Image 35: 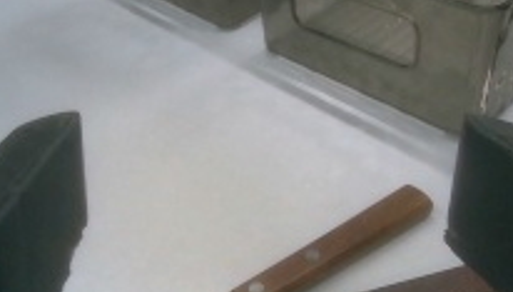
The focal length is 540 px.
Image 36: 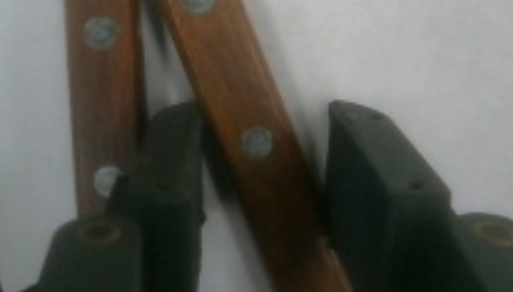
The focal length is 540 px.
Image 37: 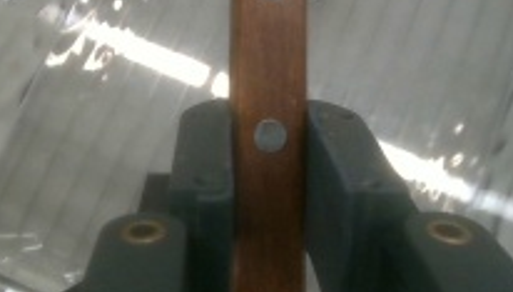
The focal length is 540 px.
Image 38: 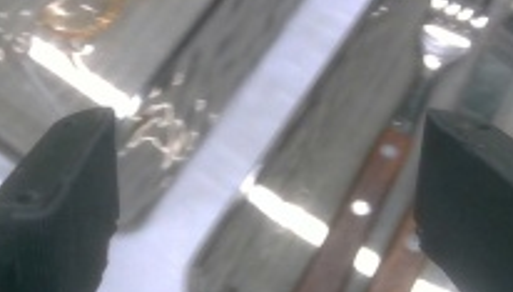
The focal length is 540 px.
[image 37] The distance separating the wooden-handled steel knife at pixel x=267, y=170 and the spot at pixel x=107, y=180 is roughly 10.6 cm.
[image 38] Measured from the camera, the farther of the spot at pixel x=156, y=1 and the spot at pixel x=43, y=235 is the spot at pixel x=156, y=1.
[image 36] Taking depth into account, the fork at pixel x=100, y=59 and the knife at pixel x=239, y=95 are 2.7 cm apart.
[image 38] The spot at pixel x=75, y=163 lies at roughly 7.5 cm from the camera.
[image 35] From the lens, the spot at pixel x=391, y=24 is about 29.1 cm away.
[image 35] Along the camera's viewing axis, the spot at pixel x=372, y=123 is 30.2 cm out.
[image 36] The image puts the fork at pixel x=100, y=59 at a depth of 10.0 cm.
